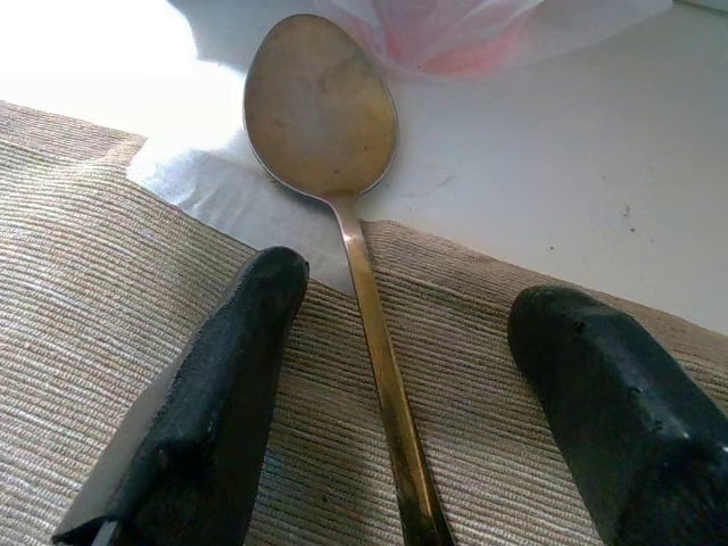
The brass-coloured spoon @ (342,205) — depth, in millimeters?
About 115 mm.
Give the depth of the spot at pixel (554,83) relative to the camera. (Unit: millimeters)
Depth: 141 mm.
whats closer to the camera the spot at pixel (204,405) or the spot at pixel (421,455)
Should be the spot at pixel (204,405).
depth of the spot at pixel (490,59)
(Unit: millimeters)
Roughly 138 mm from the viewpoint.
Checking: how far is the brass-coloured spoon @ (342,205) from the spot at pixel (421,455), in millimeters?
About 61 mm, straight-line.
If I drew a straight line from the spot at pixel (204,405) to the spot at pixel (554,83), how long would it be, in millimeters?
Around 138 mm.
